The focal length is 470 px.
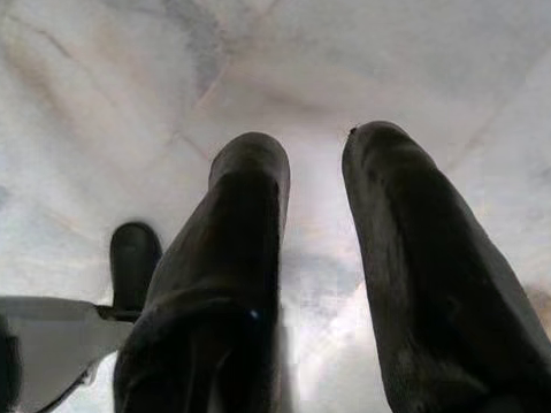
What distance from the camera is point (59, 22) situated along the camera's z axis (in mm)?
646

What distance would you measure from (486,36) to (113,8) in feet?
1.671

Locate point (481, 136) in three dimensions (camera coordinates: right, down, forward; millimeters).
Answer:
(284, -97, 632)

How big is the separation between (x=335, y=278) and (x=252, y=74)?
304mm

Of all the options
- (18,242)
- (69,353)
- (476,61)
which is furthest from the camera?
(18,242)

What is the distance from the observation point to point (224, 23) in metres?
0.635

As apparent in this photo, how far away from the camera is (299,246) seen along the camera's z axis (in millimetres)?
652

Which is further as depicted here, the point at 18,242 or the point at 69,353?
the point at 18,242

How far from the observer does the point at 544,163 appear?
0.636 meters

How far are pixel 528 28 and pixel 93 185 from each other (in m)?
0.635

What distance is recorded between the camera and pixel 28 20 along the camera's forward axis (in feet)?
2.126

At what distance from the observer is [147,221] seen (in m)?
0.660

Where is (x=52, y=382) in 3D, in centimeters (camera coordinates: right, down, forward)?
(-18.1, 14.3, 39.5)

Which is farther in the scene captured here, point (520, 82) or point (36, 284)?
point (36, 284)

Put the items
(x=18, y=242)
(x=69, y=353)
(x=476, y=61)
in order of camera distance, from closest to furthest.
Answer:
(x=69, y=353) < (x=476, y=61) < (x=18, y=242)

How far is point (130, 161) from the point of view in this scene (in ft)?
2.144

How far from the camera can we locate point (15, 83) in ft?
2.144

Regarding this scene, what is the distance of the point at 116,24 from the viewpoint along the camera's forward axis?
64.3 centimetres

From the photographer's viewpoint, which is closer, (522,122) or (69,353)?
(69,353)

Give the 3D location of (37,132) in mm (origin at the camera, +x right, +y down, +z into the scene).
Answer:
(-326, -101, 656)

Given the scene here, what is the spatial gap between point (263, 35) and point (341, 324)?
41.5 centimetres

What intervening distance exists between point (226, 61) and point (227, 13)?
66mm

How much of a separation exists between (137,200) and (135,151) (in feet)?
0.223
